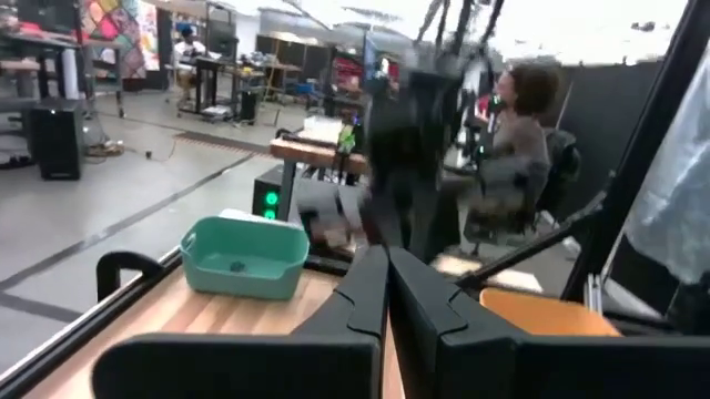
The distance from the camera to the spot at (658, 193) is 234.8 cm.
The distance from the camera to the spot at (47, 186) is 283.7 cm.
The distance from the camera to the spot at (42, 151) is 290.9 cm.
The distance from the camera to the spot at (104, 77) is 514.9 cm.
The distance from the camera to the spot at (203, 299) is 57.3 cm.
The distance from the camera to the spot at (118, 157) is 367.8 cm.
